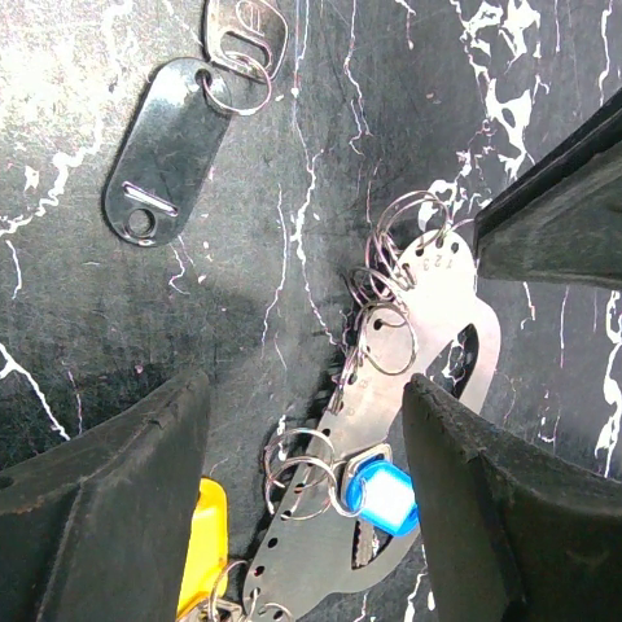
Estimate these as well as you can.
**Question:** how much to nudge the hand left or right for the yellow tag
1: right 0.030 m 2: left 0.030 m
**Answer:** 2

